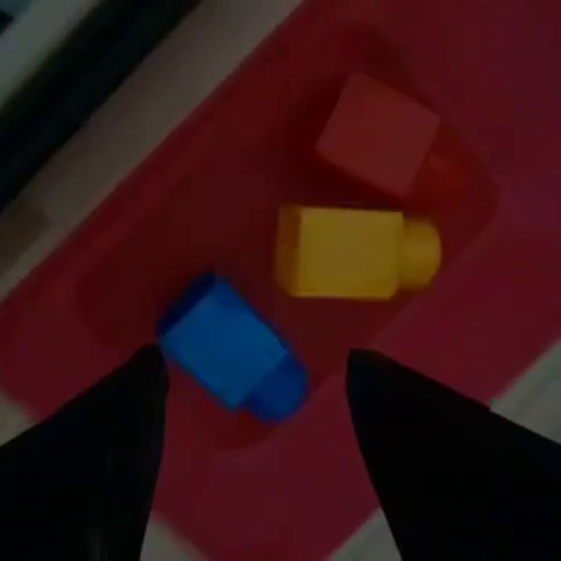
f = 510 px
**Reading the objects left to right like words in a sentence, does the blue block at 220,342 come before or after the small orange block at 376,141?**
before

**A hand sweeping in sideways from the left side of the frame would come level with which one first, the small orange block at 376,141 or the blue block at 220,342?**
the blue block

